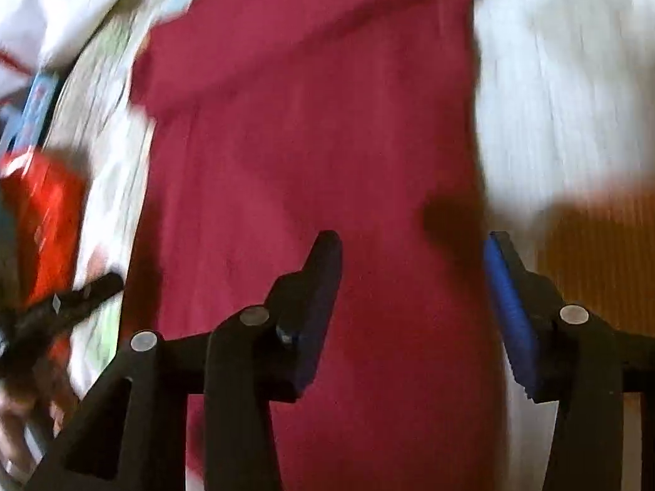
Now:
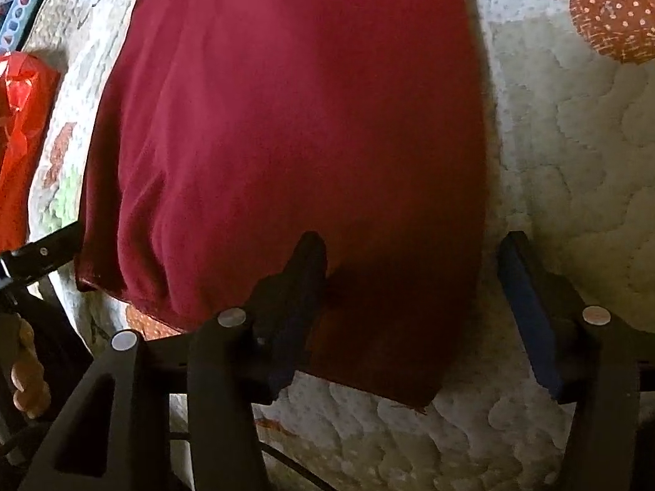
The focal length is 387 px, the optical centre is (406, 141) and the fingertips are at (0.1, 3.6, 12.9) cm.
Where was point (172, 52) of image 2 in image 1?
[197, 245]
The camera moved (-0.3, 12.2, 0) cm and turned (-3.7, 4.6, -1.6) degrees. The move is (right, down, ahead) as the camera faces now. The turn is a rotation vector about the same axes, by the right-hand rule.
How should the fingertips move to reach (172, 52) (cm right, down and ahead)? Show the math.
In image 1: (197, 245)
Lens distortion: too large to triangulate
Depth ≈ 23.5 cm
Right of the camera ≈ -16.7 cm
Down from the camera ≈ -6.3 cm
Offset = (right, down, depth) - fingertips = (-16.7, -6.3, 23.5) - (0.1, 3.6, 12.9) = (-16.8, -9.9, 10.6) cm
If I closed now, would that point be between the fingertips? no
